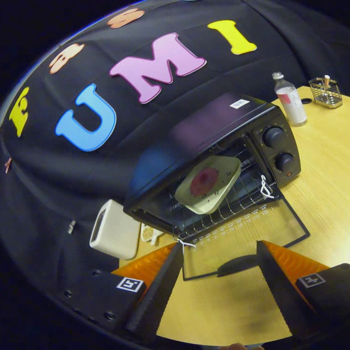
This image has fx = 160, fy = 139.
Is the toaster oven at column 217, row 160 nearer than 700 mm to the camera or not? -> yep
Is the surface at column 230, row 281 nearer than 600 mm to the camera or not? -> yep
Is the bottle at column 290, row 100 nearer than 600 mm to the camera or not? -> yep
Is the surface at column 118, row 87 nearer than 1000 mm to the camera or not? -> yep
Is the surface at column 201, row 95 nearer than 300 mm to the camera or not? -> nope
